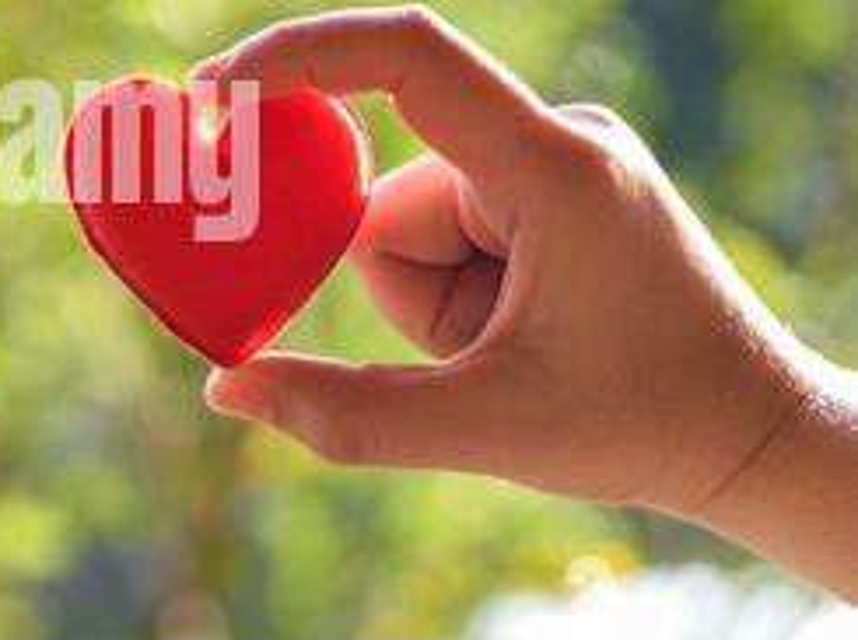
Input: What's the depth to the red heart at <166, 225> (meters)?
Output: 0.646m
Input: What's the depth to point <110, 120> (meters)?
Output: 0.630m
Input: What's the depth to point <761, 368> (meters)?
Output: 0.651m
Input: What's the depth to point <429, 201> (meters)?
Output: 0.676m
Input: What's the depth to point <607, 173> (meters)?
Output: 0.624m
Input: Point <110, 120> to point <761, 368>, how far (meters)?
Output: 0.138m
